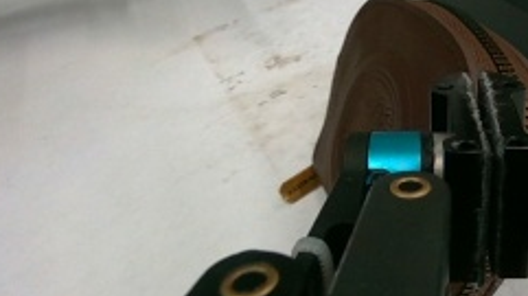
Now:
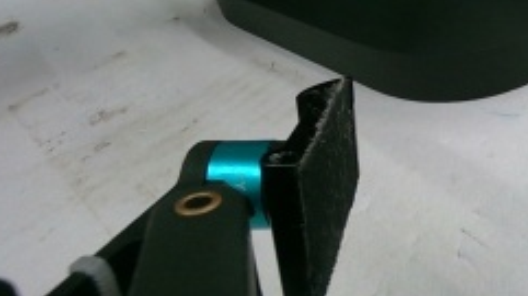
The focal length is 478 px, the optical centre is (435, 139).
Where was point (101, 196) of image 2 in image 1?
[279, 146]
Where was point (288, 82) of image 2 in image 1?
hidden
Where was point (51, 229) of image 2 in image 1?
[233, 171]
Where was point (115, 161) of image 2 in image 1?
[290, 111]
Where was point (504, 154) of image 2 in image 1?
out of view
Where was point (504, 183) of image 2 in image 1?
out of view
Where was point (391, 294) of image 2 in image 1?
out of view
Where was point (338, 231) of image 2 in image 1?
on the gripper
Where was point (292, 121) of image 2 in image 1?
hidden
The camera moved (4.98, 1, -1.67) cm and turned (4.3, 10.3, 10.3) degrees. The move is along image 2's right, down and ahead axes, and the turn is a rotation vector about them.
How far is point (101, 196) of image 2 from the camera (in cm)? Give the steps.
Same point in image 1: (279, 146)
Lens distortion: small
Without the rotation = (279, 146) rotated by (-4.3, -10.3, -10.3) degrees = (183, 222)
Disparity in x = 183 - 101 = 82 px
Pixels from centre = 183 - 435 = -252 px
Depth = (focal length * move right - pixels from centre * move ahead) / disparity = (478 * 4.98 - (-252) * (-1.67)) / 82 = (2380.44 - 420.84) / 82 = 1959.6 / 82 = 23.9 cm
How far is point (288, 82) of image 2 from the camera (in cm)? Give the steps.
Same point in image 1: hidden, so can't triangulate
Estimated depth ~ 28.3 cm
